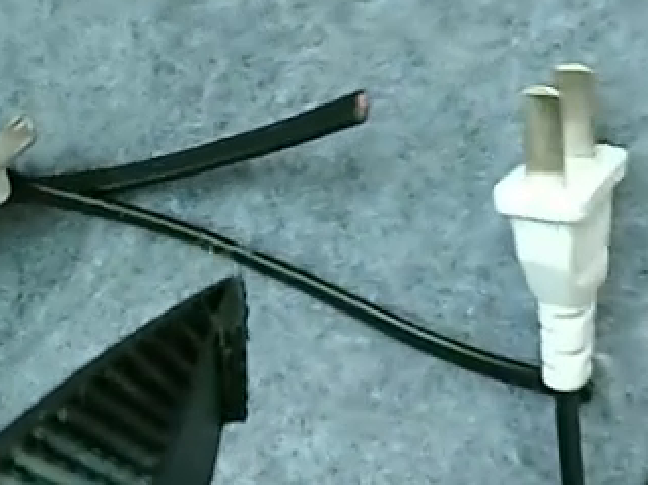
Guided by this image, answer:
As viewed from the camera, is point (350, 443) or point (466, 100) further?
point (350, 443)

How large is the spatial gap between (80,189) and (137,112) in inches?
0.82

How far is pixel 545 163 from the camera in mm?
153

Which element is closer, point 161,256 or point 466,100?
point 466,100

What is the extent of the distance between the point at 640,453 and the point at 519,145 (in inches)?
2.40

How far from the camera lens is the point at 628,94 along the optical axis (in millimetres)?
149

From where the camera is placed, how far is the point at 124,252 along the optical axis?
0.19m

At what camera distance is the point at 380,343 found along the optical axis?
17.7cm

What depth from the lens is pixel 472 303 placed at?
0.17 metres

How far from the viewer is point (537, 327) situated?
0.17 metres

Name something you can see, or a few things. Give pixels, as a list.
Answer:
- black cord (557, 220)

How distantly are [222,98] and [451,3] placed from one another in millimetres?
46

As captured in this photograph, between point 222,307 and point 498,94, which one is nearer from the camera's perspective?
point 222,307

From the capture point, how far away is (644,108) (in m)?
0.15

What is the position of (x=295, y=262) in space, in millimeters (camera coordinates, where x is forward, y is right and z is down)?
(176, -5, 4)

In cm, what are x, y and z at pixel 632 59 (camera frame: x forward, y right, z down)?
(14.7, 4.9, -2.9)

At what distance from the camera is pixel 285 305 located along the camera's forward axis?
180 millimetres

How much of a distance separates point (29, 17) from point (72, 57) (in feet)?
0.04
